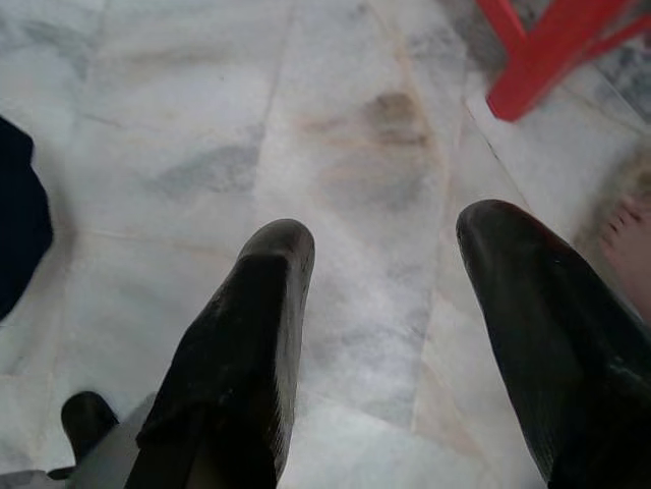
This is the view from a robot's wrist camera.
The point at (119, 124) sits 27 inches from the camera.
The estimated depth of the point at (380, 238) from the camera is 27 inches.
Going straight from the point at (119, 124) to the point at (152, 182) covers 5 inches.
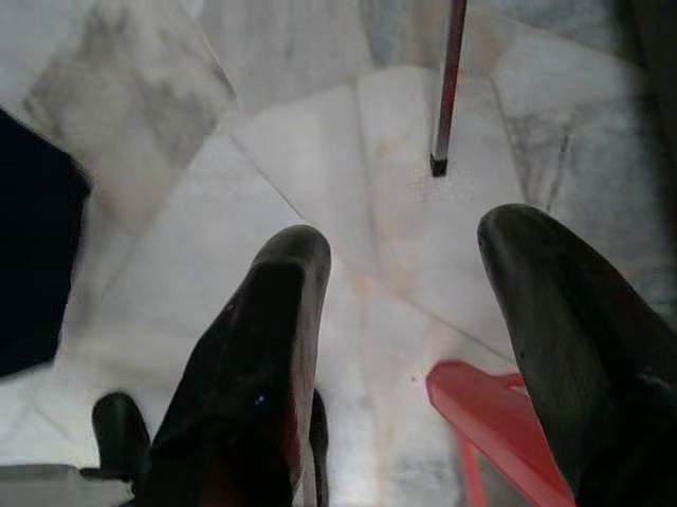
The point at (536, 224) sits 3 inches from the camera.
The estimated depth of the point at (358, 251) from the camera is 27 inches.
Going straight from the point at (40, 417) to the point at (536, 224) covers 31 inches.
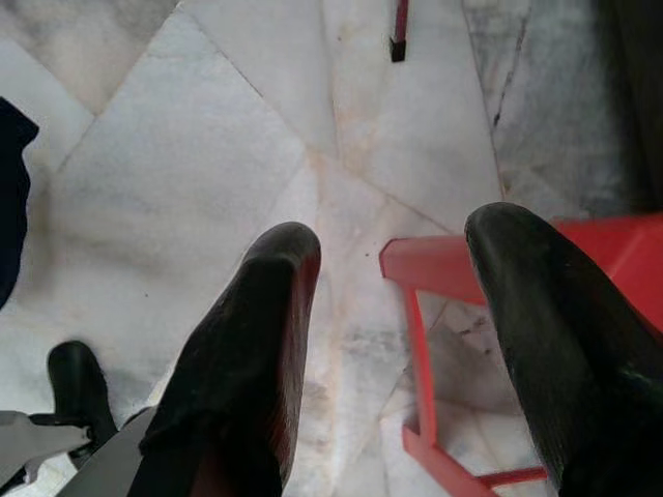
The point at (118, 260) sits 25 inches from the camera.
The estimated depth of the point at (101, 264) from the camera is 25 inches.
Going straight from the point at (26, 30) to the point at (538, 283) covers 34 inches.
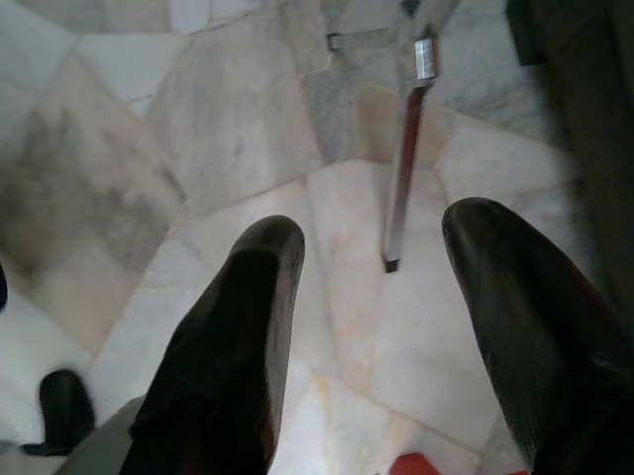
The point at (66, 131) sits 27 inches from the camera.
The estimated depth of the point at (93, 366) from the camera is 25 inches.
Going straight from the point at (66, 131) to the point at (82, 184) covers 4 inches.
